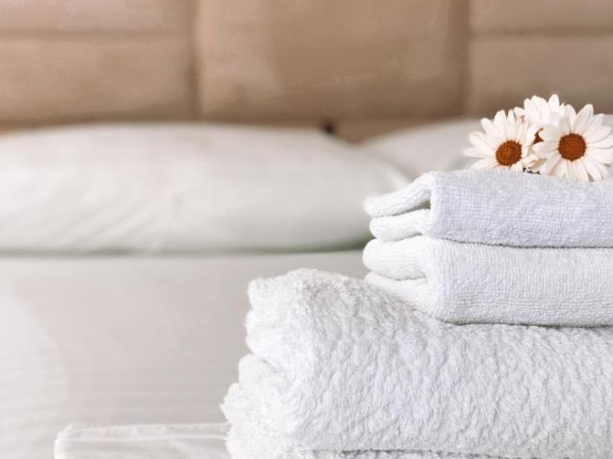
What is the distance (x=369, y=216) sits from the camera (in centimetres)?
65

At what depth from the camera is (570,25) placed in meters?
1.67

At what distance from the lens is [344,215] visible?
1313 mm

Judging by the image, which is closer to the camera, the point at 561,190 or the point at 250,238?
the point at 561,190

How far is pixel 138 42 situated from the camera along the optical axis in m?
1.65

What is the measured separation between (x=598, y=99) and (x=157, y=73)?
105 cm

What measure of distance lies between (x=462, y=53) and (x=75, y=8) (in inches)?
24.4

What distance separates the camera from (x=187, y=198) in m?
1.36

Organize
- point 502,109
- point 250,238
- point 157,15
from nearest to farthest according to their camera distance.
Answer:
point 502,109
point 250,238
point 157,15

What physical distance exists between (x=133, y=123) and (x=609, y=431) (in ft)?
3.95

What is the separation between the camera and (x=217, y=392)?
0.87m

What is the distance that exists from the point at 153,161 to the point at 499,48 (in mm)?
621

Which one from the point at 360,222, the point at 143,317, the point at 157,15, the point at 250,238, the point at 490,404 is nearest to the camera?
the point at 490,404

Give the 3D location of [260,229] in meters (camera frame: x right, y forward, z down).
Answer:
(-0.06, 1.36, 0.00)

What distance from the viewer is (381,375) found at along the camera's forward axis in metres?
0.51

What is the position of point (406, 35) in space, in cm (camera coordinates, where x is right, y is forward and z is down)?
(16, 168, -31)

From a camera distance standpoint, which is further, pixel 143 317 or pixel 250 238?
pixel 250 238

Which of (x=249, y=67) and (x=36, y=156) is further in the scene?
(x=249, y=67)

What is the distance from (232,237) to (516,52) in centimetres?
60

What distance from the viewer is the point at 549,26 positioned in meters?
1.68

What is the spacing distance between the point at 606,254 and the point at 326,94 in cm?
116

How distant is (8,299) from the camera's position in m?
1.16

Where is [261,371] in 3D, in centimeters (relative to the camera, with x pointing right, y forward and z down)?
(-2, 58, 8)
